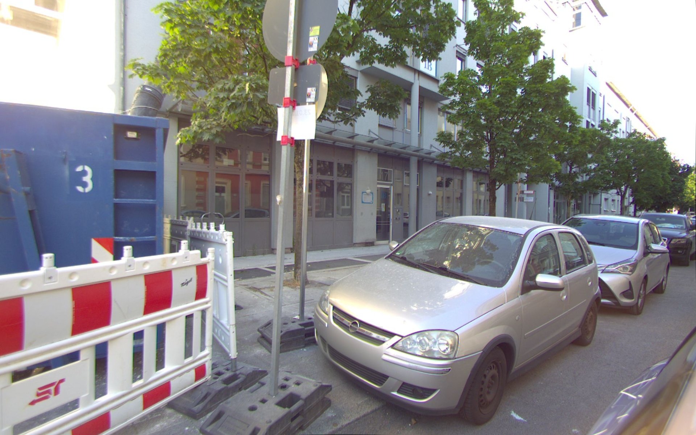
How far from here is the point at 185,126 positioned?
5541 millimetres

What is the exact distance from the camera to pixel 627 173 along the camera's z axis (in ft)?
92.9

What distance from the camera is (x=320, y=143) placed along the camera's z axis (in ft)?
39.1

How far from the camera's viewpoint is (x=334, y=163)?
12.3 metres

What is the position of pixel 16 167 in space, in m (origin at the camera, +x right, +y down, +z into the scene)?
(-2.24, -0.30, 2.46)

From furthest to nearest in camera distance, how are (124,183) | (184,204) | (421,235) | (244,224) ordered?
(244,224)
(184,204)
(421,235)
(124,183)

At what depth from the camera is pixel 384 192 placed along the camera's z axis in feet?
47.3

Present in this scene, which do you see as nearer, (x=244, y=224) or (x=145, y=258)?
(x=145, y=258)

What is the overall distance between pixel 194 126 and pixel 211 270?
3.54 m

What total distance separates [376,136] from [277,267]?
578cm

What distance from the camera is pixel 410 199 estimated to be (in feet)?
46.4

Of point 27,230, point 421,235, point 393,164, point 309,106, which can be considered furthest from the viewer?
point 393,164

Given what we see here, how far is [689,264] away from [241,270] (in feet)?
45.0

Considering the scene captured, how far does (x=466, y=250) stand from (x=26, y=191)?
142 inches

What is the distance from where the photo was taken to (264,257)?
9807 millimetres

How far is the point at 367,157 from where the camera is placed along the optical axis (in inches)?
522

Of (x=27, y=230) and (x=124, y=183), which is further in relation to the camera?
(x=124, y=183)

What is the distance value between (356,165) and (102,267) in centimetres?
1060

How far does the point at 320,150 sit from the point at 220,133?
3.42 meters

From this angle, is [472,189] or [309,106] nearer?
[309,106]

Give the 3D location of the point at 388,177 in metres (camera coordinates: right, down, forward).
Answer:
(2.15, -1.64, 17.25)

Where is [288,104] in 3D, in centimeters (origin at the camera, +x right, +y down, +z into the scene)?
(-35, -68, 233)

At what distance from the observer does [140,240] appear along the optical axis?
10.2 feet
